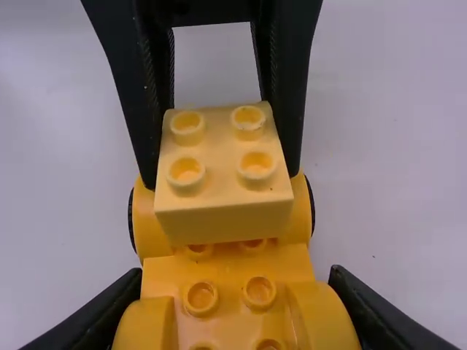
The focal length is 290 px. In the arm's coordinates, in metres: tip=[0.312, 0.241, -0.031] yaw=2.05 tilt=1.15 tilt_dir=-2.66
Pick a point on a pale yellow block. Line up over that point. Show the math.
Pale yellow block: pixel (222, 164)
Spot straight below the gripper: (236, 283)
Offset right in the picture ≈ -0.003 m
Offset up in the picture ≈ 0.016 m
Picture right, in the arm's axes = (cos(yaw), sin(yaw)) = (cos(2.05), sin(2.05)) = (-0.461, 0.887)
Picture up, in the arm's axes = (-sin(yaw), cos(yaw)) = (-0.887, -0.461)
Move = offset right × picture right + offset up × picture up = -0.003 × (-0.461, 0.887) + 0.016 × (-0.887, -0.461) = (-0.013, -0.010) m
New position = tip + move = (0.312, 0.241) + (-0.013, -0.010) = (0.299, 0.231) m
Distance to move = √((-0.013)² + (-0.010)²) = 0.016 m
Lined up to begin with (within 0.02 m)? 0.016 < 0.02, so yes
